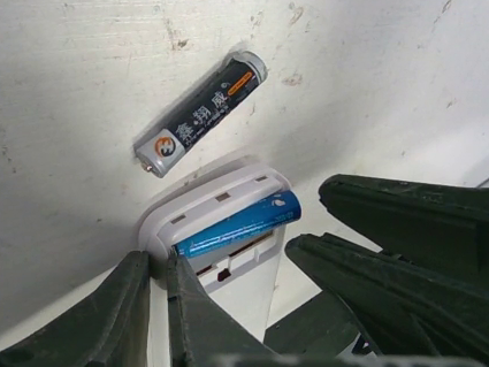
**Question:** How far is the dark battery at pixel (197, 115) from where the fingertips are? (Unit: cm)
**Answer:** 4.6 centimeters.

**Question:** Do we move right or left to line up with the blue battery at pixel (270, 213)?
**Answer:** Right.

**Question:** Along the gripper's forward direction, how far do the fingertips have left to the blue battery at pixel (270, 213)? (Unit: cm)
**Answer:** 1.7 centimeters.

